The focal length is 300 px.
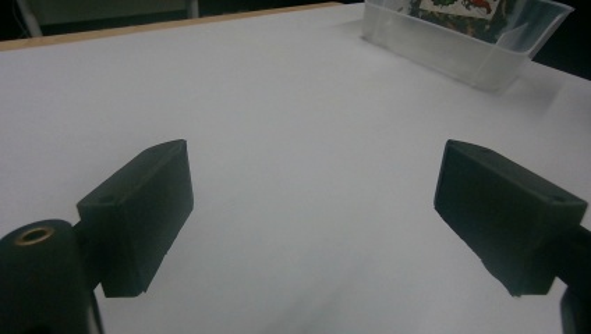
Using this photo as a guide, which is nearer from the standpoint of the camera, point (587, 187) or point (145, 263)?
point (145, 263)

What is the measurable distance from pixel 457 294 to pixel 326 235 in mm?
78

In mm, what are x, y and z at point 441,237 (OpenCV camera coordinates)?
(93, 45, 193)

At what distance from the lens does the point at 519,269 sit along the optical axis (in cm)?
6.8

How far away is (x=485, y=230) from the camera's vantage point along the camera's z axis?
76 millimetres

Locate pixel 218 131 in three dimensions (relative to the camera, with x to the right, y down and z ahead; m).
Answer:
(-0.062, -0.029, 0.241)

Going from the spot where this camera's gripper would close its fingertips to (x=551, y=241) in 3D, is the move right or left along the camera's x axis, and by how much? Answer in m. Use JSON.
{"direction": "right", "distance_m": 0.049}

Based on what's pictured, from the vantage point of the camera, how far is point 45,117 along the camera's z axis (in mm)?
222

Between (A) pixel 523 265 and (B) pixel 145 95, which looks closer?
(A) pixel 523 265

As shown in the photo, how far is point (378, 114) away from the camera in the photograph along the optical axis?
0.301 metres

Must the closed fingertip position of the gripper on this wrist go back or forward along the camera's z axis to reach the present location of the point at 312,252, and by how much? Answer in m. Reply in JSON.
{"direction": "forward", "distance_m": 0.063}

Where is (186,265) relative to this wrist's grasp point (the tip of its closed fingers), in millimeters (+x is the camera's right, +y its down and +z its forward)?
(-61, 55, 46)

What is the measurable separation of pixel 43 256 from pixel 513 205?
9.5cm

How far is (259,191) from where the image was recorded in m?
0.200

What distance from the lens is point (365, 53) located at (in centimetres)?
42.5

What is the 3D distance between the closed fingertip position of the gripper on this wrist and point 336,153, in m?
0.138

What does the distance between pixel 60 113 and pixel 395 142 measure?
27.1cm

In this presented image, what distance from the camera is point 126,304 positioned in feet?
0.444

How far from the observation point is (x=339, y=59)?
396 millimetres

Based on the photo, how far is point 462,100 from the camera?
357mm

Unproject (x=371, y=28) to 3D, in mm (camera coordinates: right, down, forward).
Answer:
(113, -207, 449)

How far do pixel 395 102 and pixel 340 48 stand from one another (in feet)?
0.479

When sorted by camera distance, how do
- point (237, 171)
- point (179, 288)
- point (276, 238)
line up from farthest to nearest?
point (237, 171) → point (276, 238) → point (179, 288)

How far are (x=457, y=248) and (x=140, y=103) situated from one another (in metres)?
0.263

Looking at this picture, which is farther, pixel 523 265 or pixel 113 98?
pixel 113 98

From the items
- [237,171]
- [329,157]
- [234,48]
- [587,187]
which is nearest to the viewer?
[237,171]

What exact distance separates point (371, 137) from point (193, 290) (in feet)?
0.626
